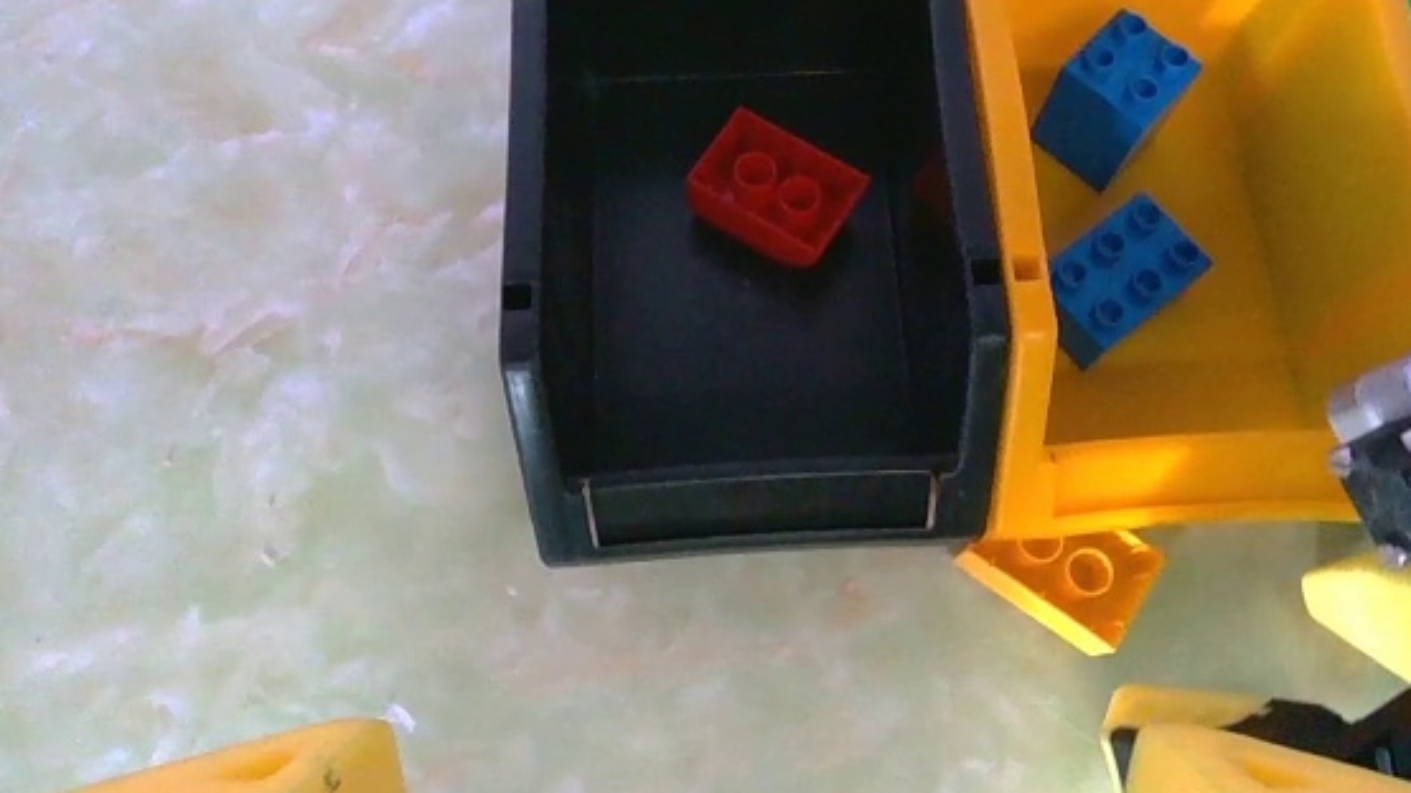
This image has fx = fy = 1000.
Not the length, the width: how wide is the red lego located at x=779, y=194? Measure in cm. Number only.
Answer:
4.7
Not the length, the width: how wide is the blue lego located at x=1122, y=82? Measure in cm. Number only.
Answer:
3.3
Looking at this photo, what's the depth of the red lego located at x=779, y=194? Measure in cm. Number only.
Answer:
30.6
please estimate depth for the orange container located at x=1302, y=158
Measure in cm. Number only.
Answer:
30.1
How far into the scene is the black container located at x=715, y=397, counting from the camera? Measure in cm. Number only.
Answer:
30.9
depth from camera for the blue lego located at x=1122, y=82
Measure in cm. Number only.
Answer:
30.4
